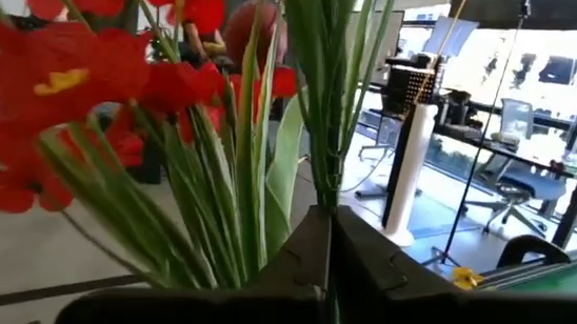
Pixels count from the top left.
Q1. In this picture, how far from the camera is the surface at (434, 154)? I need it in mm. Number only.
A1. 3759

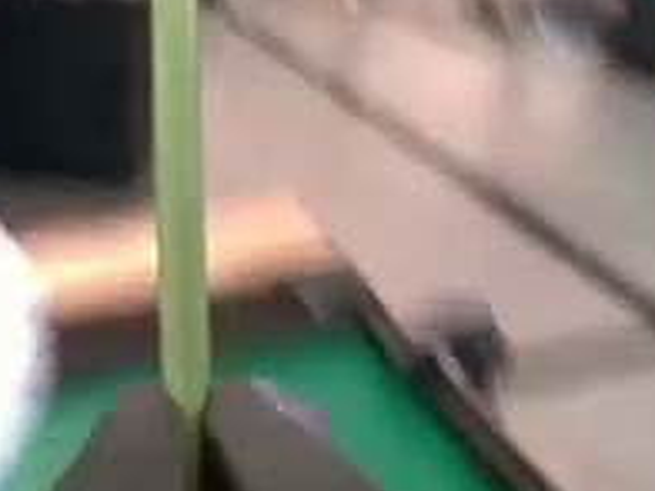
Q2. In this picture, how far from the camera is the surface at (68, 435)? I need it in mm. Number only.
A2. 634

